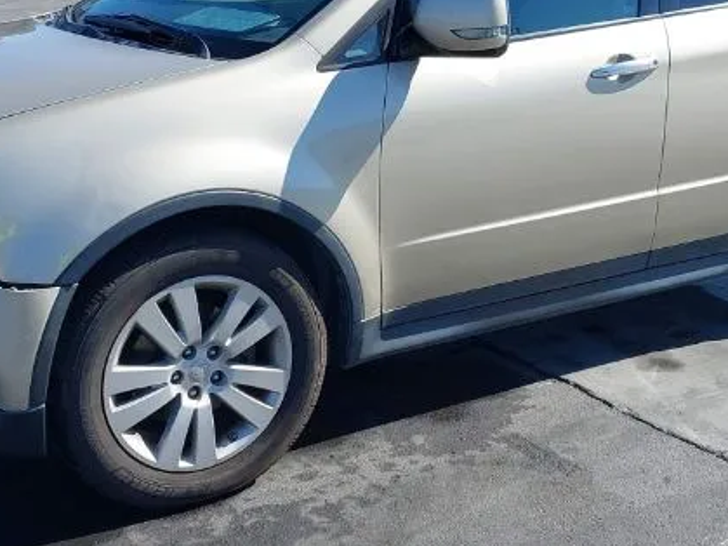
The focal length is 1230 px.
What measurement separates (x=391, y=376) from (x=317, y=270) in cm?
101

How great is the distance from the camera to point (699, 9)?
13.9ft

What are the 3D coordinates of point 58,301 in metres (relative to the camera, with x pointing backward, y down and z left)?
(-3.13, 0.07, 0.78)

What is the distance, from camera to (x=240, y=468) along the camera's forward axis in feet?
11.8

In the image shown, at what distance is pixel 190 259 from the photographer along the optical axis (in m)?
3.30

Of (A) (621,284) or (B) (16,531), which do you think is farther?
(A) (621,284)

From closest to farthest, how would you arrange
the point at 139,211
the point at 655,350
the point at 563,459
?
the point at 139,211 → the point at 563,459 → the point at 655,350

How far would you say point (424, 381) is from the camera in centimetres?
450

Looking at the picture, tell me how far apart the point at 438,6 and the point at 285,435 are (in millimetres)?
1335

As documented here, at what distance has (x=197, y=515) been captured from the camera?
140 inches

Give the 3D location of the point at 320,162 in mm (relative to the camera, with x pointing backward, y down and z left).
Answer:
(-3484, -315, 124)

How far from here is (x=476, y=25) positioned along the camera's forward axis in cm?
352

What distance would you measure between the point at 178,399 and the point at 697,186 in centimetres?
201

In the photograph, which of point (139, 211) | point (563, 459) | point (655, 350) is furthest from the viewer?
point (655, 350)

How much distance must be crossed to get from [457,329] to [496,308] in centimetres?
16

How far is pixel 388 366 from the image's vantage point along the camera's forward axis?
15.3ft

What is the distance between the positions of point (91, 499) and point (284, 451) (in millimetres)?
580

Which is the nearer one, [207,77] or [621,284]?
[207,77]

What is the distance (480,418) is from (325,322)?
752 millimetres

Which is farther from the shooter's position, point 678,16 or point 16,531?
point 678,16

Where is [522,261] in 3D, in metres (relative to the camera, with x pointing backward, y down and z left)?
(-3.98, -0.04, -0.51)

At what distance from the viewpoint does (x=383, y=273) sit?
12.2 feet

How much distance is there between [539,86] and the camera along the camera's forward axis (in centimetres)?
384
